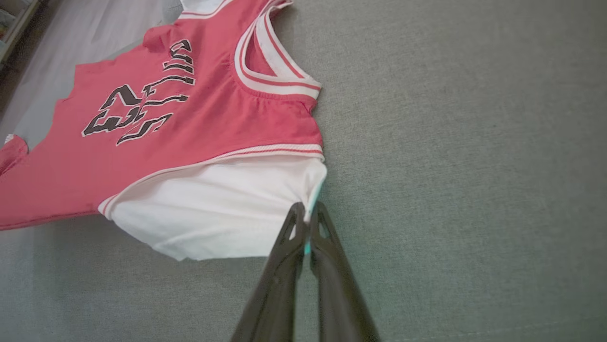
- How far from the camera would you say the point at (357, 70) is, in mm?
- ~218 mm
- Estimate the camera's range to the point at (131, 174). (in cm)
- ~21.9 cm
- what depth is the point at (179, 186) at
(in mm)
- ~158 mm
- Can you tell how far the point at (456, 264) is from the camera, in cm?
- ~16.2 cm
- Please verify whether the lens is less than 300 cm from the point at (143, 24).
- yes
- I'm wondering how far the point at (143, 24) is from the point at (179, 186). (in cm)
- ~157.2 cm
